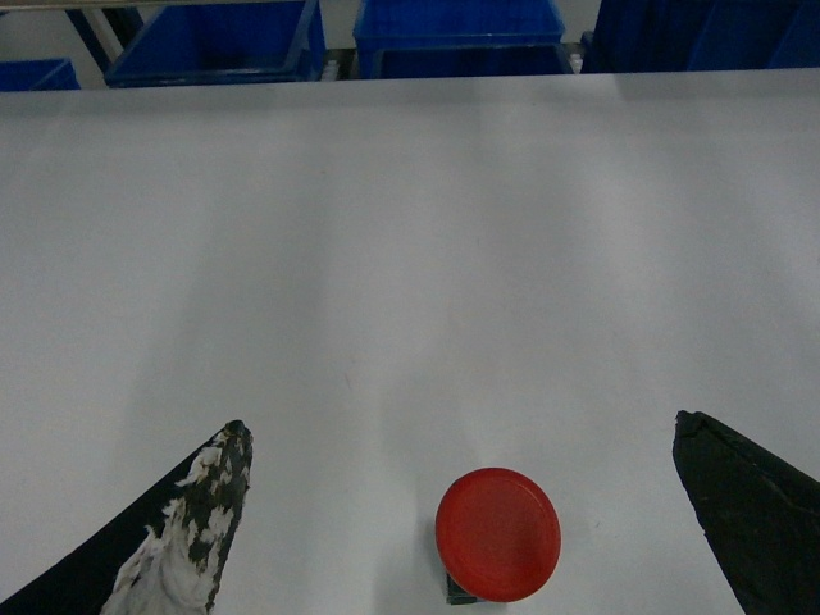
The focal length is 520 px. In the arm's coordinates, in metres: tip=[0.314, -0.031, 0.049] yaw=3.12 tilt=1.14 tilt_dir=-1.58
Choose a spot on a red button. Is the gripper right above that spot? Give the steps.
Red button: at (497, 533)
Spot straight below the gripper: (458, 523)
Offset right in the picture: about 0.012 m
Offset up in the picture: about -0.003 m
Picture right, in the arm's axes = (cos(yaw), sin(yaw)) = (cos(3.12), sin(3.12)) = (-1.000, 0.022)
Picture up, in the arm's axes = (-sin(yaw), cos(yaw)) = (-0.022, -1.000)
Move = offset right * picture right + offset up * picture up = 0.012 * (-1.000, 0.022) + (-0.003) * (-0.022, -1.000) = (-0.012, 0.003) m
Goal = tip + move = (0.314, -0.031) + (-0.012, 0.003) = (0.302, -0.028) m
Distance to move = sqrt((-0.012)^2 + 0.003^2) = 0.012 m
Lined up (within 0.02 m)? 0.012 < 0.02, so yes
